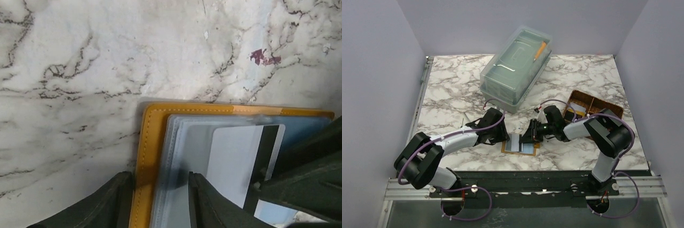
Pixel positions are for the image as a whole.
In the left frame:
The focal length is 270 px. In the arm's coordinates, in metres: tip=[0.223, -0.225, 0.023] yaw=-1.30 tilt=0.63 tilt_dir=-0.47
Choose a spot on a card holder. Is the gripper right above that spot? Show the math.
Card holder: pixel (179, 183)
Going straight down, the gripper lands at: (158, 177)
Offset right in the image ≈ 0.013 m
Offset up in the image ≈ -0.007 m
Image right, in the arm's axes = (cos(yaw), sin(yaw)) = (cos(-1.30), sin(-1.30)) = (0.267, -0.964)
Image up, in the arm's axes = (-sin(yaw), cos(yaw)) = (0.964, 0.267)
Move = offset right × image right + offset up × image up = 0.013 × (0.267, -0.964) + (-0.007) × (0.964, 0.267) = (-0.003, -0.014) m
Goal = tip + move = (0.223, -0.225) + (-0.003, -0.014) = (0.220, -0.239) m
Length of the move = √((-0.003)² + (-0.014)²) = 0.014 m
Lined up (within 0.02 m)? 0.014 < 0.02, so yes
